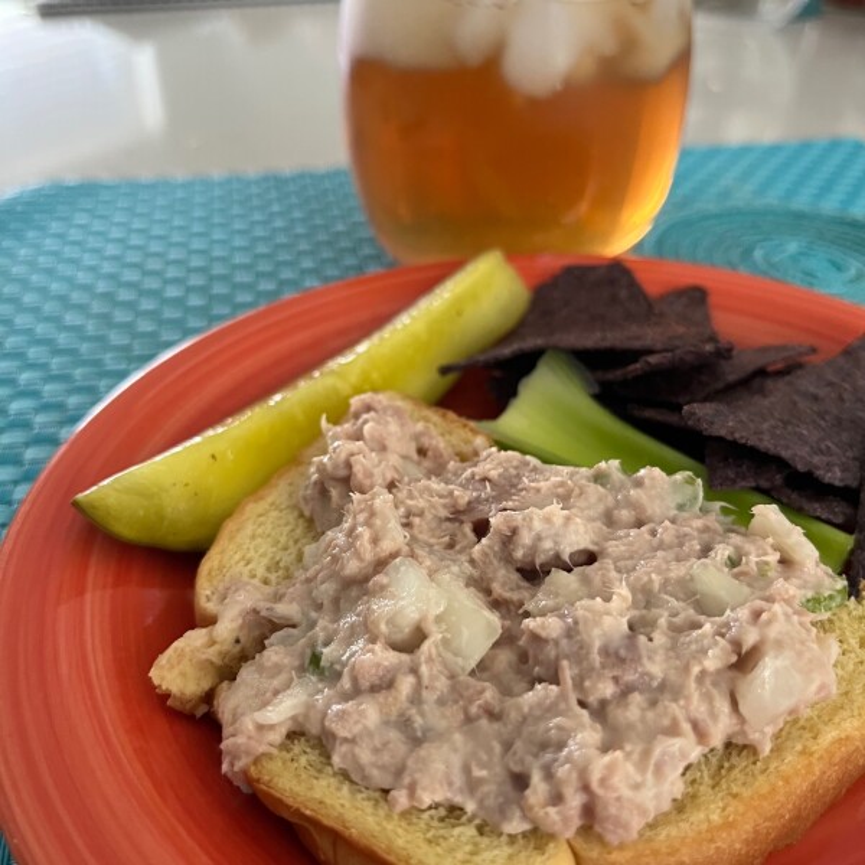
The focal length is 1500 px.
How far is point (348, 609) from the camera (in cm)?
24.0
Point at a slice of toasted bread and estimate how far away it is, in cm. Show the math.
Pixel: (263, 562)
Edges: (153, 681), (418, 404)
Apparent size = √((418 - 153)² + (681 - 404)²) = 383 px
Real size ≈ 6.7 cm
Distance = focal length · real size / apparent size = 1500 · 6.7 / 383 = 26.2 cm
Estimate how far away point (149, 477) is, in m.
0.27
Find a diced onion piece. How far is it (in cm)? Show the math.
Pixel: (464, 623)
Edges: (450, 575), (476, 665)
Apparent size = √((476 - 450)² + (665 - 575)²) = 94 px
Real size ≈ 1.4 cm
Distance = focal length · real size / apparent size = 1500 · 1.4 / 94 = 22.3 cm
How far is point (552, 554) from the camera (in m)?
0.24
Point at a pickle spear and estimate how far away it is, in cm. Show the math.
Pixel: (297, 413)
Edges: (107, 529), (522, 283)
Apparent size = √((522 - 107)² + (529 - 283)²) = 482 px
Real size ≈ 9.3 cm
Distance = focal length · real size / apparent size = 1500 · 9.3 / 482 = 28.9 cm
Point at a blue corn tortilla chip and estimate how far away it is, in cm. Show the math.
Pixel: (707, 374)
Edges: (617, 394), (813, 351)
Apparent size = √((813 - 617)² + (394 - 351)²) = 201 px
Real size ≈ 4.0 cm
Distance = focal length · real size / apparent size = 1500 · 4.0 / 201 = 29.9 cm
